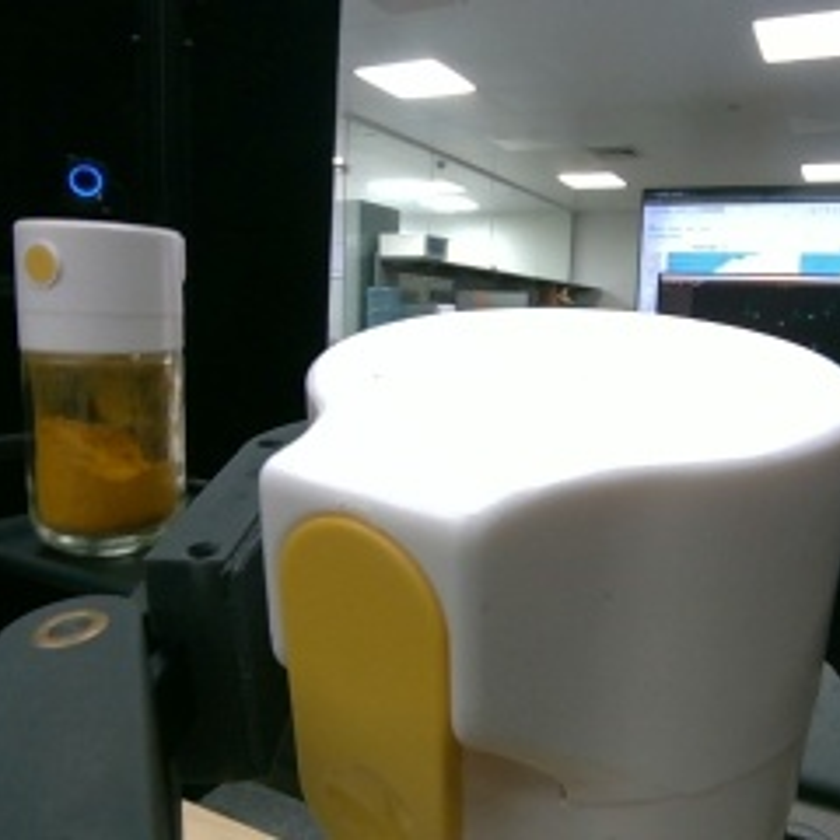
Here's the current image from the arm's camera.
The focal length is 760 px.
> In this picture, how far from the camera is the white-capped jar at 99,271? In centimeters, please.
25.8 cm from the camera.
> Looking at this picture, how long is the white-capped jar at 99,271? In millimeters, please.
Estimated 116 mm.
